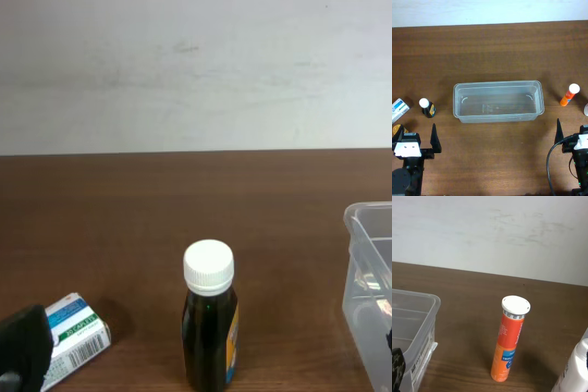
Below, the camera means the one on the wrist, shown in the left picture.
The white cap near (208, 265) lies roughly 11.4 cm from the fingertips.
